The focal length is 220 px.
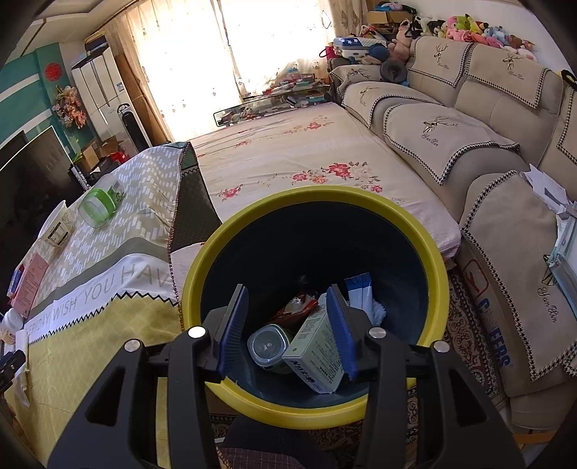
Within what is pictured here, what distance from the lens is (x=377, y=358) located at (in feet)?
0.213

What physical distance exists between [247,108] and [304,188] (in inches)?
92.15

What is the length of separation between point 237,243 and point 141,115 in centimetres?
273.8

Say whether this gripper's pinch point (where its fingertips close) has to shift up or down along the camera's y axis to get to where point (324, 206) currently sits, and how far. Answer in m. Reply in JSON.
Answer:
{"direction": "up", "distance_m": 0.070}

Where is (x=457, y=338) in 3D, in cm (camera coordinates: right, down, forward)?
(65.9, 39.4, 59.5)

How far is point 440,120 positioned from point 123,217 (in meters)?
1.153

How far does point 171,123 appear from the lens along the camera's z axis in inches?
89.45

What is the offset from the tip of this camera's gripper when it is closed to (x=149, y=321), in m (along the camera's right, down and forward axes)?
(-0.104, 0.028, 0.006)

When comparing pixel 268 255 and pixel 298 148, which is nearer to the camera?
pixel 268 255

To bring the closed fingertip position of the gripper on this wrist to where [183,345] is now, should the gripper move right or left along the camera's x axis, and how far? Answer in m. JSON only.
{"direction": "left", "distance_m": 0.038}

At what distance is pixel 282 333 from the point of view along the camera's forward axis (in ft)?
0.801

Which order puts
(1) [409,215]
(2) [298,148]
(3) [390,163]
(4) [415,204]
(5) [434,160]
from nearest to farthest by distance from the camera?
(1) [409,215]
(5) [434,160]
(4) [415,204]
(3) [390,163]
(2) [298,148]

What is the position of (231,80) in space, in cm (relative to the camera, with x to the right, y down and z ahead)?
(-62.9, -179.8, 204.6)

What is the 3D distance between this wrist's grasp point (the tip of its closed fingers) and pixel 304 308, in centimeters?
15.9

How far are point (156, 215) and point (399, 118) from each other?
3.850 feet

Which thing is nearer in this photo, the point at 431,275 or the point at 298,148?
the point at 431,275

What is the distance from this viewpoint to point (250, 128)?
6.113 ft

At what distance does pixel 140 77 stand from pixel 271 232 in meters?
2.987

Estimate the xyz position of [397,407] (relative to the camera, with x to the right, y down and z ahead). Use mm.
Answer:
(30, 47, 41)

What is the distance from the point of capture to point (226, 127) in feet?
6.939

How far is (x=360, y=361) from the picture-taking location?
0.064 metres

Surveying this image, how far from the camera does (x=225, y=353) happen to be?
0.238ft

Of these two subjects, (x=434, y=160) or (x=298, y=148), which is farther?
(x=298, y=148)

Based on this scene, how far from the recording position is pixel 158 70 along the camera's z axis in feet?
5.725

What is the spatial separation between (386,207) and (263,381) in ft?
0.740

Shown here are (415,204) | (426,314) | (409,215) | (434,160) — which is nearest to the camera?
(426,314)

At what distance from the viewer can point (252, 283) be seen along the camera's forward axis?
0.881 feet
